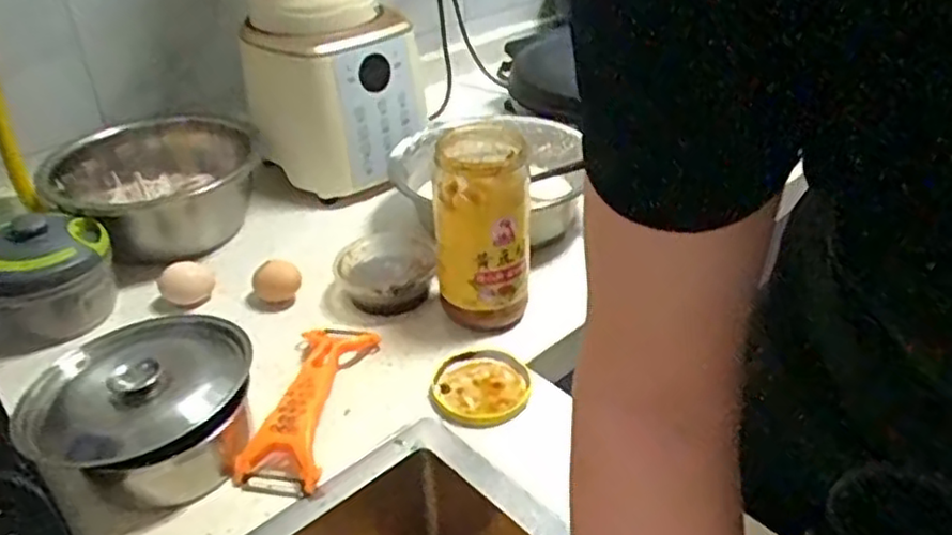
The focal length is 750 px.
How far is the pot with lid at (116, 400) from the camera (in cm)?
58.6
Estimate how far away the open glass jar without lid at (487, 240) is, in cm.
69.1
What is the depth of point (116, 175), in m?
0.80
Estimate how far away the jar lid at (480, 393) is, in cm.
64.8
